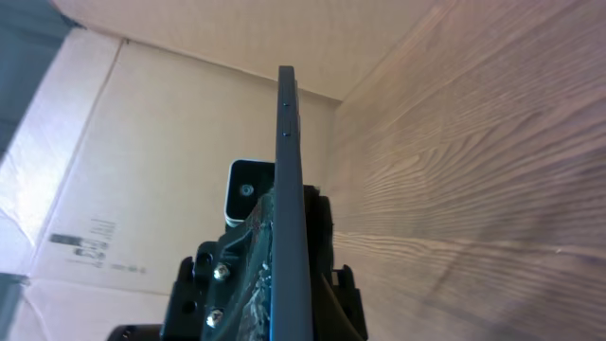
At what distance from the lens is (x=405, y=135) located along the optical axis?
0.490 m

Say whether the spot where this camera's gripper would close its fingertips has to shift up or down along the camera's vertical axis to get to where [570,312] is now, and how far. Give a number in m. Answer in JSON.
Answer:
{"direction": "down", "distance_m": 0.068}

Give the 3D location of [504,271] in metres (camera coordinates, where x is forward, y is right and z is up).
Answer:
(0.273, 0.184, -0.092)

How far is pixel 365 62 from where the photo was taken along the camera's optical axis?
0.694 m

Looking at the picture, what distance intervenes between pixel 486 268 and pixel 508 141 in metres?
0.125

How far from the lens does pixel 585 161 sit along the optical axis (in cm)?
22.7

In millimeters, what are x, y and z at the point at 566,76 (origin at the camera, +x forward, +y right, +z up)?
(254, 223, 78)

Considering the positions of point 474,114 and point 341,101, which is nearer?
point 474,114

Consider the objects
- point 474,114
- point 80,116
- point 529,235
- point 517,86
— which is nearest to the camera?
point 529,235

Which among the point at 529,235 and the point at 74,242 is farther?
the point at 74,242

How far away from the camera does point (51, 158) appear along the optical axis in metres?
0.770

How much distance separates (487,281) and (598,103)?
173 mm

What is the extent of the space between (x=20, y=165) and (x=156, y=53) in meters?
0.448

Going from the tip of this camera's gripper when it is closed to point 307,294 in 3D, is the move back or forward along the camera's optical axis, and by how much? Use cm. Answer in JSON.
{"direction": "back", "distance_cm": 3.2}

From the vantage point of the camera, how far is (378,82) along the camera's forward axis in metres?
0.640

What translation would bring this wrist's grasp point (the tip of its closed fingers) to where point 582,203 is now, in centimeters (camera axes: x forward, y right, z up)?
(12.9, 20.8, 1.0)

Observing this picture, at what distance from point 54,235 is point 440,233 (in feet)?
2.789

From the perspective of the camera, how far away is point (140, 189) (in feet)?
2.651

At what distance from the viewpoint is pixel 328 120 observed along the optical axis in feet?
3.173

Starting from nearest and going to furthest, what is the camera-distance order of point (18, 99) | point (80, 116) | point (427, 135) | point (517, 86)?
point (517, 86), point (427, 135), point (80, 116), point (18, 99)

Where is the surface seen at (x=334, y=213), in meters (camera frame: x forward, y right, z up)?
(0.741, 0.084, -0.108)

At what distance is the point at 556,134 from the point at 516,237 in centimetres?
9.3

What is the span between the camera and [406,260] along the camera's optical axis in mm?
420

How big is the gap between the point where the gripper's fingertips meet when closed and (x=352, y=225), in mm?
542

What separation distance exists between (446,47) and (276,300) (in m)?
0.467

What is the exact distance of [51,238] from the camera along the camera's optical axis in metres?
0.732

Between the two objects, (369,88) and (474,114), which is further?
(369,88)
